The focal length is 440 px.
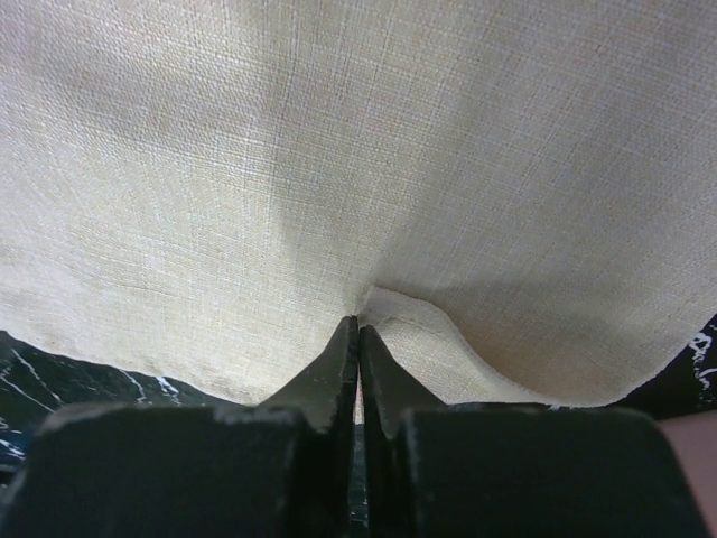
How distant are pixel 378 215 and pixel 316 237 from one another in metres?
0.021

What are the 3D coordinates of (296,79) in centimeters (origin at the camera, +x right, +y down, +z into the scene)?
(-1.6, -4.6, 10.4)

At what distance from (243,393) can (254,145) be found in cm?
12.7

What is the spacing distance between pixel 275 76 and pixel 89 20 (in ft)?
0.146

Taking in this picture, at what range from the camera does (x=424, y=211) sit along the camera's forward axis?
123mm

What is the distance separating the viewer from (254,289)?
0.154m

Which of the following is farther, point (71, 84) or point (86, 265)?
point (86, 265)

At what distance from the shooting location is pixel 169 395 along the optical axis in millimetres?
218

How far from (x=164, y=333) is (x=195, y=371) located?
27mm

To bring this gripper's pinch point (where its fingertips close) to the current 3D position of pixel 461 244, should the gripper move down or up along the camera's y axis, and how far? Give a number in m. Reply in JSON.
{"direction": "up", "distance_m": 0.028}

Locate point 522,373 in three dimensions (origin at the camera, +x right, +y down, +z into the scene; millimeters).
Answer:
(58, 36, 158)

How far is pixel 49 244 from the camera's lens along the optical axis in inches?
6.07

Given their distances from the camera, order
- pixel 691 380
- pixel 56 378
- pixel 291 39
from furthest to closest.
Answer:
pixel 56 378 → pixel 691 380 → pixel 291 39

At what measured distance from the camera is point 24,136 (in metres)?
0.125

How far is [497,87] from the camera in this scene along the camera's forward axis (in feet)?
0.322

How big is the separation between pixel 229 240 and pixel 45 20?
0.070m

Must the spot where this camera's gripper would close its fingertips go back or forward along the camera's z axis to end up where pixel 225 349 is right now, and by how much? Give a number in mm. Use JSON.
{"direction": "forward", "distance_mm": 32}

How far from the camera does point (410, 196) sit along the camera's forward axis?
121 mm

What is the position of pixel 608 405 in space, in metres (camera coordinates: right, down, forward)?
(0.094, 0.050, 0.166)

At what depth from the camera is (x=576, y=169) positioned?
0.108 m

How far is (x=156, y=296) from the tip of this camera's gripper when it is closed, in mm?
78

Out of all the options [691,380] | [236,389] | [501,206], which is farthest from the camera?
[236,389]

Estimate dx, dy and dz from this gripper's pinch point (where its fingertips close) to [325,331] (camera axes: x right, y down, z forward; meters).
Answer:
(-0.012, 0.002, 0.014)

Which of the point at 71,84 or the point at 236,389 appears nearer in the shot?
the point at 71,84

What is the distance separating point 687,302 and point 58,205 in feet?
0.651

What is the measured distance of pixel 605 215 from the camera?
0.115m
